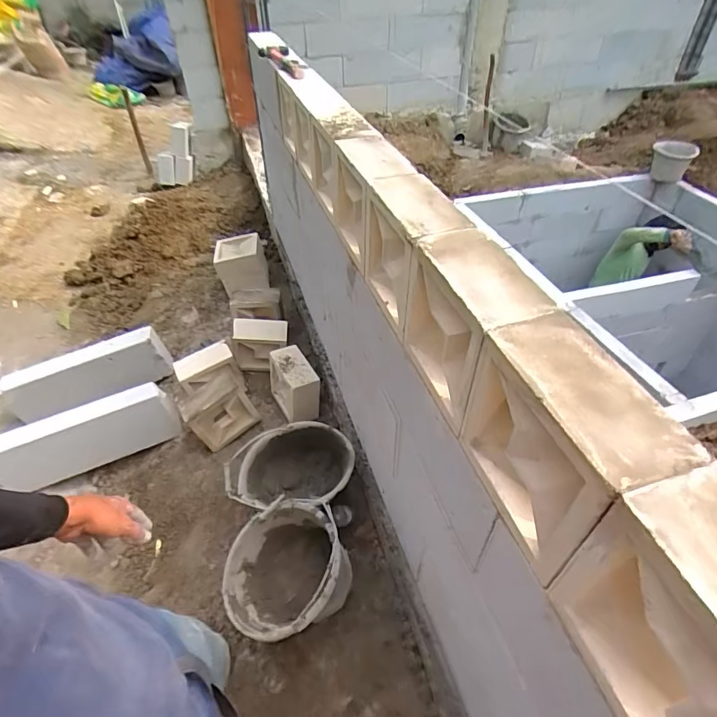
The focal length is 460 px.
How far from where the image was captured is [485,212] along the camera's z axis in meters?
2.582

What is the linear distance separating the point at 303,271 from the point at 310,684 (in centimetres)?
117.2

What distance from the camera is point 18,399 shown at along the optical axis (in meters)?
1.604

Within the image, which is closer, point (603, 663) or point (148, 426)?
point (603, 663)

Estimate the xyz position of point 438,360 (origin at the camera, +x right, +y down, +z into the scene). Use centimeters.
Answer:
(11.4, 0.2, 65.5)

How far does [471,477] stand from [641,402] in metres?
0.531

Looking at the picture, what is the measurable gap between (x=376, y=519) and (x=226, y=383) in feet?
2.002

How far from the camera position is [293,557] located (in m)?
1.167

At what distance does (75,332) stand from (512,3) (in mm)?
2300

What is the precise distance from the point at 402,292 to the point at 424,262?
0.124 m

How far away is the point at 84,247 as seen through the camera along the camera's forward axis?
223.6 centimetres

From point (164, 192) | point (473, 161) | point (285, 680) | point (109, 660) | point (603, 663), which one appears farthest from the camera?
point (473, 161)

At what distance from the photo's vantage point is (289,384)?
146.0cm

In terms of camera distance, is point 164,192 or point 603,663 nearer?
point 603,663

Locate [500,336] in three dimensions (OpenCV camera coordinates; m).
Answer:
(0.148, -0.023, 0.476)

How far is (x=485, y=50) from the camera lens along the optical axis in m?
2.278

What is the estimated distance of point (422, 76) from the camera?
225.6 centimetres

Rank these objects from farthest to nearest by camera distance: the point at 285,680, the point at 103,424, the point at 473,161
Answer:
the point at 473,161 > the point at 103,424 > the point at 285,680

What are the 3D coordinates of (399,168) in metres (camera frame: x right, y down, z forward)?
(0.069, -0.321, 0.766)

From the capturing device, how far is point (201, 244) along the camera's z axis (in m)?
2.187

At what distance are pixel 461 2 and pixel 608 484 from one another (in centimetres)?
226.9

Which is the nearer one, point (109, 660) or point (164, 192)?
point (109, 660)

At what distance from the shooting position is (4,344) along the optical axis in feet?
5.855
